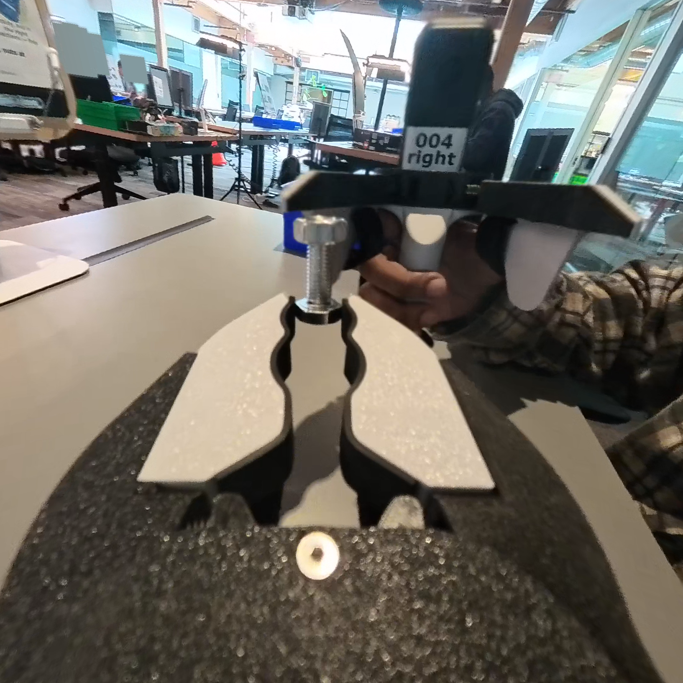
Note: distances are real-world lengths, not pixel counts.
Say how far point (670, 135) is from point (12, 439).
417.0 centimetres.
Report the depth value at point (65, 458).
20.2 centimetres.
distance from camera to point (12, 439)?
20.4 centimetres.
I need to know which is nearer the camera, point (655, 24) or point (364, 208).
Point (364, 208).
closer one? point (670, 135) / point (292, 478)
Point (292, 478).
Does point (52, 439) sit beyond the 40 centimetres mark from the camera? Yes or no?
No.
